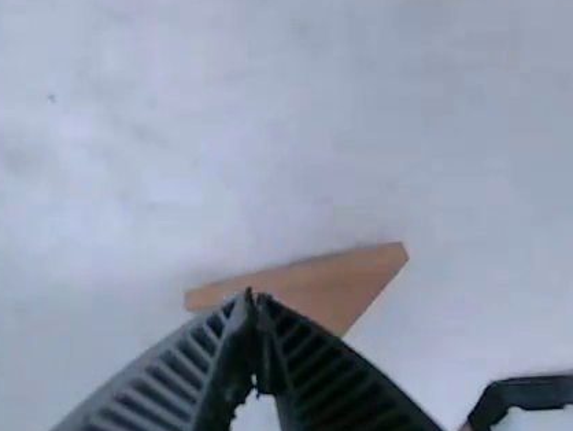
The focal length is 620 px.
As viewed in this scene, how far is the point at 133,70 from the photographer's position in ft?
0.377

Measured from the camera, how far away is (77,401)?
6.13 inches

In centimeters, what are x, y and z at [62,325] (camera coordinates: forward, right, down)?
(14.4, -5.2, 2.5)

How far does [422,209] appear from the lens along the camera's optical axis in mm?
133

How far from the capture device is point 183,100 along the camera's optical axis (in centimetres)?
11.8

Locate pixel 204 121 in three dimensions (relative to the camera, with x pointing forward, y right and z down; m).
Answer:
(0.120, -0.016, -0.018)

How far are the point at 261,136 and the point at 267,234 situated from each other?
0.075 feet

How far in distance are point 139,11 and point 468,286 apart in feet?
0.304

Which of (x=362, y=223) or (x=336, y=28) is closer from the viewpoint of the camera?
(x=336, y=28)

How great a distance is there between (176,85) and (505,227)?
0.076 meters

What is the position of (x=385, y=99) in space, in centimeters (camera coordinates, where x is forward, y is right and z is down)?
(12.0, 1.9, -2.2)

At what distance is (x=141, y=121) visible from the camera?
120 mm

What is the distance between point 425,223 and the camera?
0.441ft

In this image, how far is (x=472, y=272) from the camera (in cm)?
14.2

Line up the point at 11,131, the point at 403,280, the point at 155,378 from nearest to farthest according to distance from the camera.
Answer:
1. the point at 155,378
2. the point at 11,131
3. the point at 403,280

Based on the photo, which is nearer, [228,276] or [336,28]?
[336,28]

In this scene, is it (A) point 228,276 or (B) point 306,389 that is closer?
(B) point 306,389

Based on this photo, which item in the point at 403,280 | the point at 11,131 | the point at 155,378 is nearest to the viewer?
the point at 155,378

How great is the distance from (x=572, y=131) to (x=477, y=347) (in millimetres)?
58

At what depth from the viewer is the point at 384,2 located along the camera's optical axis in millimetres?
111

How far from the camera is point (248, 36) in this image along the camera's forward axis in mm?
113

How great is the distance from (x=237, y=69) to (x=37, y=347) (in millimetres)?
82
